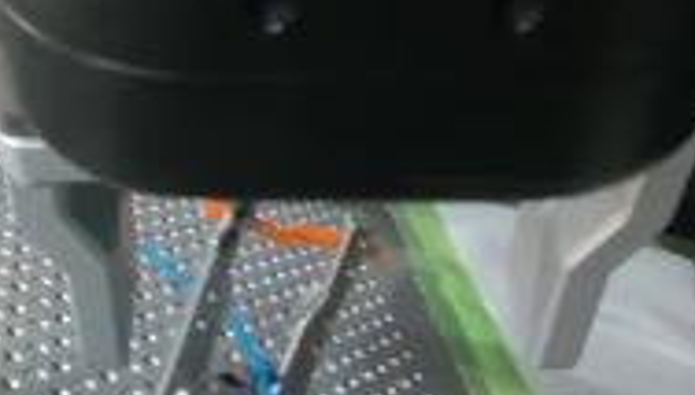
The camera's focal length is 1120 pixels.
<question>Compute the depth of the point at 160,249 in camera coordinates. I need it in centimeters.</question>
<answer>Approximately 58.6 centimeters.</answer>
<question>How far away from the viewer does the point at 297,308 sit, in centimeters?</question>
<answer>Approximately 58.3 centimeters.</answer>
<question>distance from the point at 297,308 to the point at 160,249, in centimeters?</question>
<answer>Approximately 7.9 centimeters.</answer>
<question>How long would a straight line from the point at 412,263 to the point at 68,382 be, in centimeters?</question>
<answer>Approximately 30.5 centimeters.</answer>
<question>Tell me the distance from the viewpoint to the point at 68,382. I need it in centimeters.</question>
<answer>Approximately 44.0 centimeters.</answer>
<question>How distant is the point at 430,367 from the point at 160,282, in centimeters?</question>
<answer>Approximately 14.5 centimeters.</answer>
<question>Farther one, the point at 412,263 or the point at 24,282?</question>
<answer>The point at 412,263.</answer>
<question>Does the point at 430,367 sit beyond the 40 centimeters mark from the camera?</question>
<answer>Yes.</answer>
